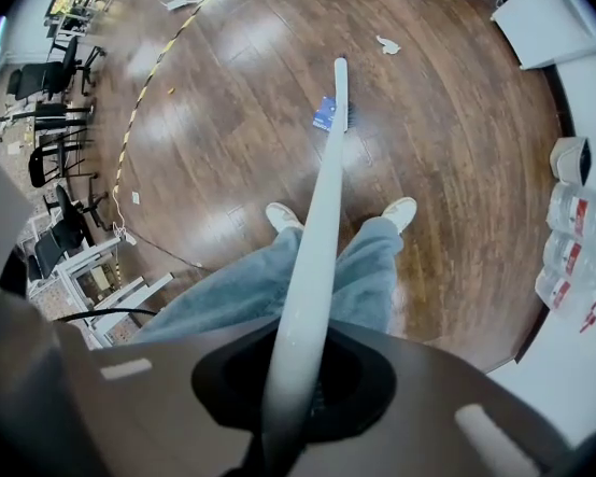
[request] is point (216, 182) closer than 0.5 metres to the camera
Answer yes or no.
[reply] no
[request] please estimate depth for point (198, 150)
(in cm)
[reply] Somewhere near 66.0 centimetres.
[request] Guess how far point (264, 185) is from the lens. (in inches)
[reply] Around 26.0 inches.
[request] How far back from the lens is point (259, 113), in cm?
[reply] Roughly 54.0 centimetres.
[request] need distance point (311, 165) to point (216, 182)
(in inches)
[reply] About 18.0 inches apart.
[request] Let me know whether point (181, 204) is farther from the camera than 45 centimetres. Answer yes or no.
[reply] yes
